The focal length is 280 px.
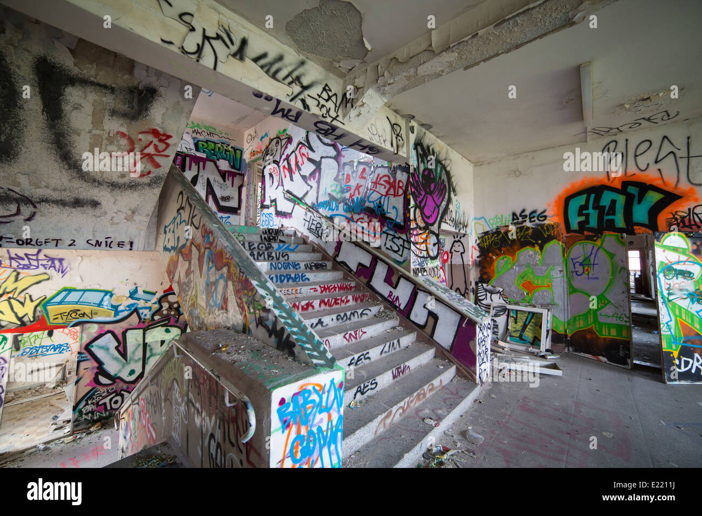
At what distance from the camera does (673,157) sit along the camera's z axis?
4.79 metres

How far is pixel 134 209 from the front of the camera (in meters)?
4.03

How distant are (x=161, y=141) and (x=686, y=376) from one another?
866 centimetres

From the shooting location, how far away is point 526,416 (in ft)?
11.6

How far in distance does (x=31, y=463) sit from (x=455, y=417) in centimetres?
715

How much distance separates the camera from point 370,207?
5.70 metres

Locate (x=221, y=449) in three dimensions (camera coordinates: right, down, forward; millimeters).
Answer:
(-962, 1422, 2068)

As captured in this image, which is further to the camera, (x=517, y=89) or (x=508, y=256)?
(x=508, y=256)

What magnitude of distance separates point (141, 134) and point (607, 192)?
771 centimetres

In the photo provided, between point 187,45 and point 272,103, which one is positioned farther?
point 272,103

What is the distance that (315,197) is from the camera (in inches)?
268

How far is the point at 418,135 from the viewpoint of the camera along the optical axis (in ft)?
16.4

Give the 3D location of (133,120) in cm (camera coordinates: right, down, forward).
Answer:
(-250, -158, 320)

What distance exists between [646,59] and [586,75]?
1.86ft

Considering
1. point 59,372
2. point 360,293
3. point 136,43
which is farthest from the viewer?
point 59,372

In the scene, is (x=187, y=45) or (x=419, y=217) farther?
(x=419, y=217)

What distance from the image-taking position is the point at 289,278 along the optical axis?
15.0 feet

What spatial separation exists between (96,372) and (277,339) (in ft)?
17.4

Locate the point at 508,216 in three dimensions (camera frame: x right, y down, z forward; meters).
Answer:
(3.67, -0.96, 6.50)

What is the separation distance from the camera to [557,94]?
393 centimetres

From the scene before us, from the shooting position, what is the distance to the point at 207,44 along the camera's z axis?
7.72 feet

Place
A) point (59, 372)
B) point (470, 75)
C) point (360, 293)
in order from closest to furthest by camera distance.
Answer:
1. point (470, 75)
2. point (360, 293)
3. point (59, 372)

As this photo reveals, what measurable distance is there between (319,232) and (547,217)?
16.2 feet
